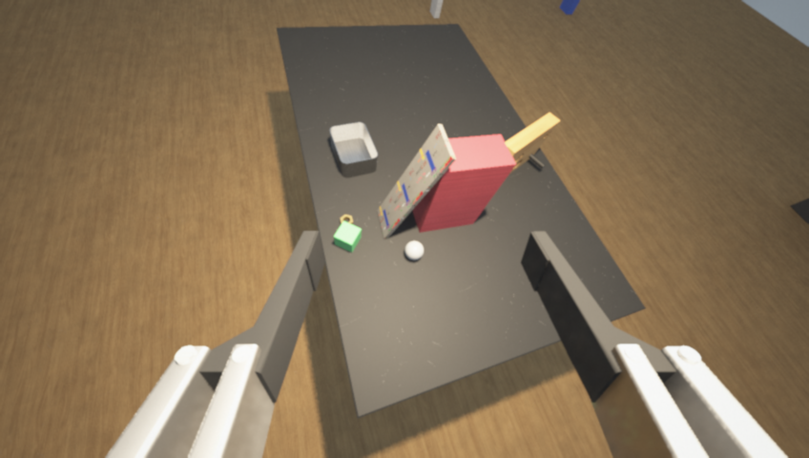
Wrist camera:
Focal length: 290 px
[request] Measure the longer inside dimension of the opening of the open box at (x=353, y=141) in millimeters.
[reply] 90 mm.
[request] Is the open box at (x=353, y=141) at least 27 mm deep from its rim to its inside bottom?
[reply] Yes.
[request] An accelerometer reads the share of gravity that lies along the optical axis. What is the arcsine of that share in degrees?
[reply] 61 degrees.
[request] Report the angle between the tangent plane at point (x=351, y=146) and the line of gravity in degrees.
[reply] 90 degrees.
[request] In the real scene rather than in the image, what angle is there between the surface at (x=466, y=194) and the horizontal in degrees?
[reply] 90 degrees.
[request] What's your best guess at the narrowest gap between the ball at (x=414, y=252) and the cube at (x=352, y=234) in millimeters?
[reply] 76 mm.
